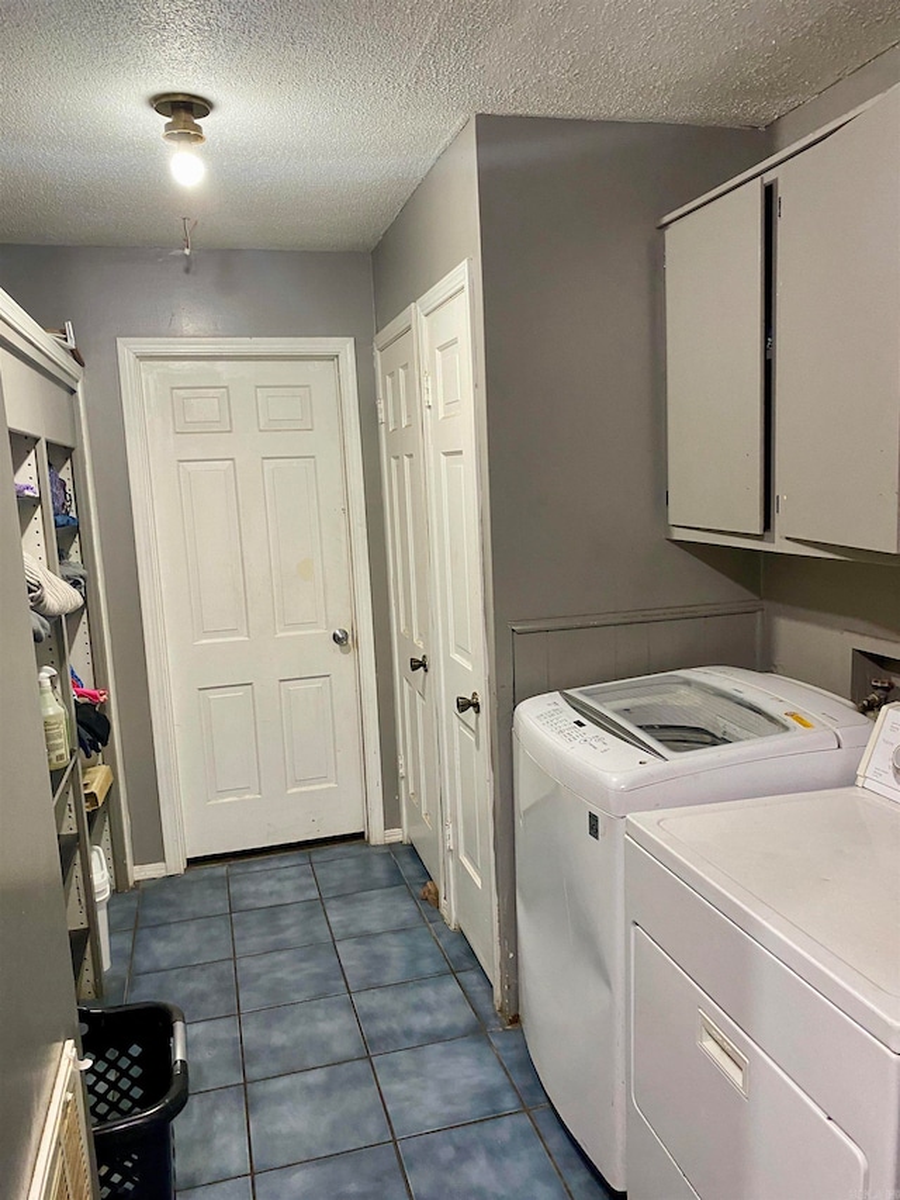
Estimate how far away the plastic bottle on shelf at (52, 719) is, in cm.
233.0
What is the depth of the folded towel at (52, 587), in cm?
225.2
